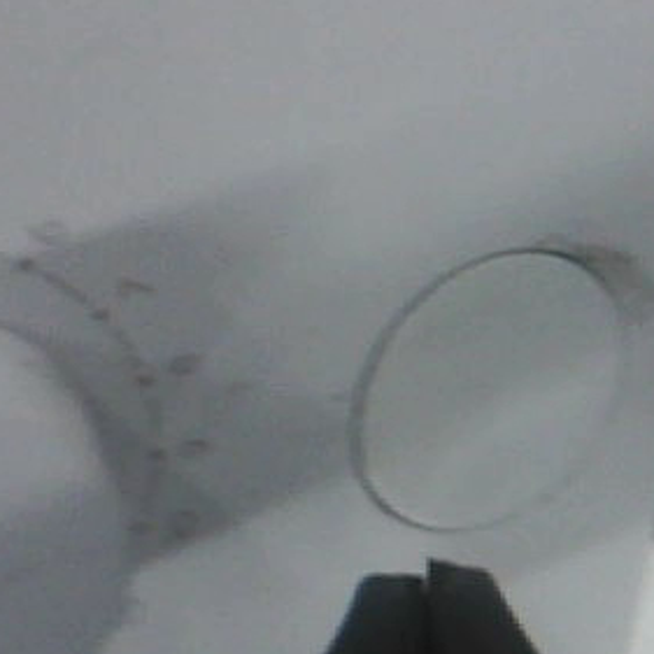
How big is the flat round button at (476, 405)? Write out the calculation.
Physical size ≈ 3.7 cm
Endpoints: (410, 525), (562, 252)
Size in the image = √((562 − 410)² + (525 − 252)²) = 312 px
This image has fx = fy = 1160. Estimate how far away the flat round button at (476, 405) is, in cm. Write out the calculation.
Depth = focal length × physical size ÷ size in the image = 1160 × 3.7 ÷ 312 = 13.8 cm
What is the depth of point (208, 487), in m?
0.122
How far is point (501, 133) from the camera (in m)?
0.121
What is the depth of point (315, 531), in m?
0.131
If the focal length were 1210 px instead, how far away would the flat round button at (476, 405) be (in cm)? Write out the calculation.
Depth = focal length × physical size ÷ size in the image = 1210 × 3.7 ÷ 312 = 14.3 cm
